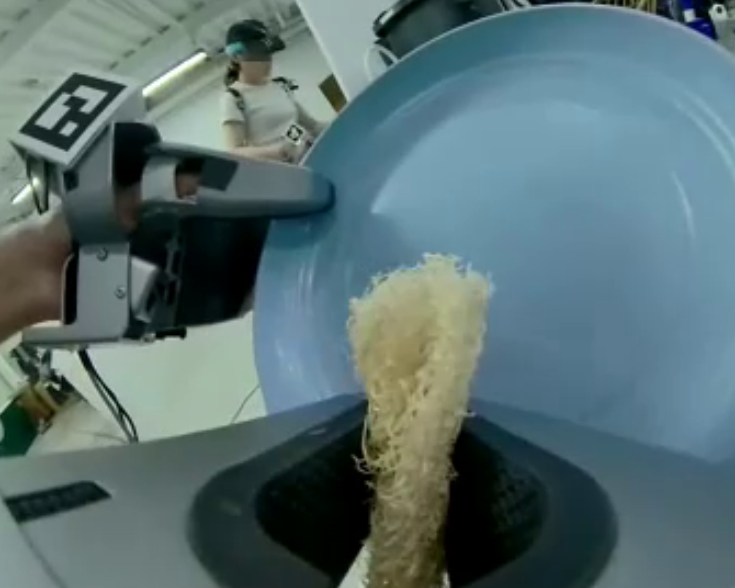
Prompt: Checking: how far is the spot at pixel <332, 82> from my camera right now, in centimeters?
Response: 233.4 cm

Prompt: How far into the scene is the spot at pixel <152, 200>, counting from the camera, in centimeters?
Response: 15.9 cm

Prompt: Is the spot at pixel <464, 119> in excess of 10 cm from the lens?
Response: Yes

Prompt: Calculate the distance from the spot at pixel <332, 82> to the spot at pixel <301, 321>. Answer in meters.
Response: 2.739 m

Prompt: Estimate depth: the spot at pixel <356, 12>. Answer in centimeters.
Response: 132.8 cm

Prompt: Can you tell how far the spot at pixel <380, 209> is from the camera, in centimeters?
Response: 19.4 cm

